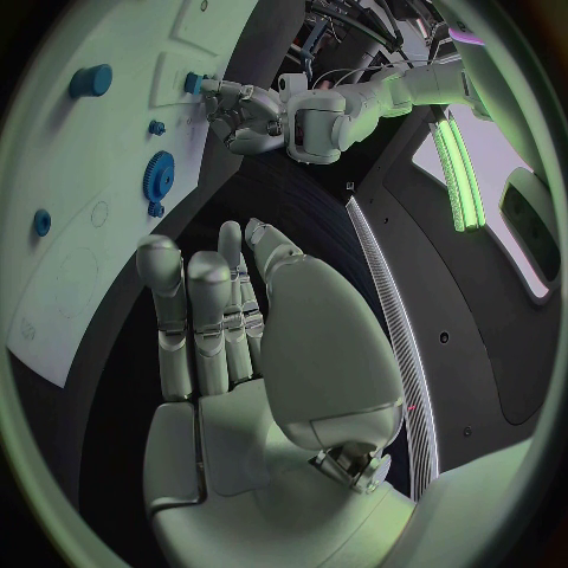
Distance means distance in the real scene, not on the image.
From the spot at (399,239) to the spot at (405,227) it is 0.5 feet.
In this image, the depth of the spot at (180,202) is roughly 1.0 feet.
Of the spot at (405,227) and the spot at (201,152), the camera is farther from the spot at (405,227).
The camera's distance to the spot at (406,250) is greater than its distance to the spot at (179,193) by 3.8 feet.
